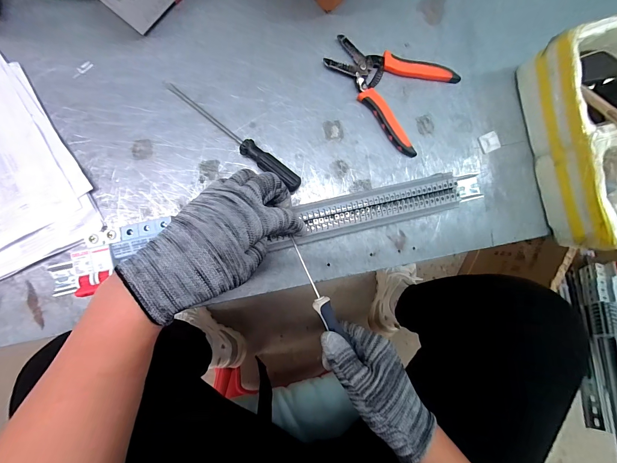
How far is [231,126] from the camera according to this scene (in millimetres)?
340

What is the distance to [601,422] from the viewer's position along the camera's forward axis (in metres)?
0.489

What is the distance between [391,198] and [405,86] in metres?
0.162

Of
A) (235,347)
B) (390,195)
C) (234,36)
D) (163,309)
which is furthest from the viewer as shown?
(235,347)

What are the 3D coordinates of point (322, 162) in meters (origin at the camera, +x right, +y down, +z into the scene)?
(0.018, -0.087, 0.350)

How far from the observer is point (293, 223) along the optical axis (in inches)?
10.01

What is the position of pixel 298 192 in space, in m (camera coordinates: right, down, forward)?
(-0.012, -0.049, 0.350)

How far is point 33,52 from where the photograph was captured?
32.2 centimetres

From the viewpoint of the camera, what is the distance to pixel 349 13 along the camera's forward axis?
0.348 meters

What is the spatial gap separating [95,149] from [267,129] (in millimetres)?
202

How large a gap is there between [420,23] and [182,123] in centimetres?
33.0

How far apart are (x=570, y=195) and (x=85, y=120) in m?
0.581

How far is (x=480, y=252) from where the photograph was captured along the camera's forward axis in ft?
2.487

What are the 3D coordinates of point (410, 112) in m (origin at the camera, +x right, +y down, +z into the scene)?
(0.132, -0.154, 0.359)

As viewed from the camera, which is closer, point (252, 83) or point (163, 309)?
point (163, 309)

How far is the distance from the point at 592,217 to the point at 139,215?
1.717 ft

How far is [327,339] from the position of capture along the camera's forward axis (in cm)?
26.3

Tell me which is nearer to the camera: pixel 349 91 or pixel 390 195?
pixel 390 195

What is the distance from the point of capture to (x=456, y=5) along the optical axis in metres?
0.363

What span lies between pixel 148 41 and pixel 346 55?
23.8 cm

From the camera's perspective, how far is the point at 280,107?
348 millimetres

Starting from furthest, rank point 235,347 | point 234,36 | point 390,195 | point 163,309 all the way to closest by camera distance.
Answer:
point 235,347, point 234,36, point 390,195, point 163,309

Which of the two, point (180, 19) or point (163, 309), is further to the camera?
point (180, 19)
